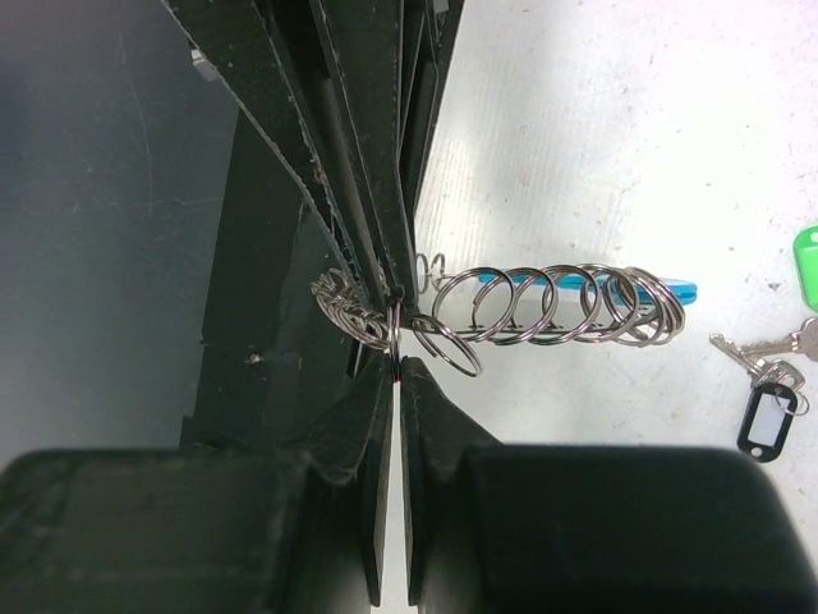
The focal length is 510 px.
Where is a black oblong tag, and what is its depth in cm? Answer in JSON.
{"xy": [764, 448], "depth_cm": 29.0}
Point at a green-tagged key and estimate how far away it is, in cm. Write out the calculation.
Pixel: (805, 246)
Edges: (805, 229), (805, 301)
Span in the image = 301 - 229 = 72 px
Physical span ≈ 4.0 cm
Distance = focal length * physical span / span in the image = 510 * 4.0 / 72 = 28.3 cm
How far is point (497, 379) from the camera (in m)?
0.340
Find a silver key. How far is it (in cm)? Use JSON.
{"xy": [802, 342], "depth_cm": 28.2}
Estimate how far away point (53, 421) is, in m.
0.477
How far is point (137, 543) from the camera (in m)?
0.030
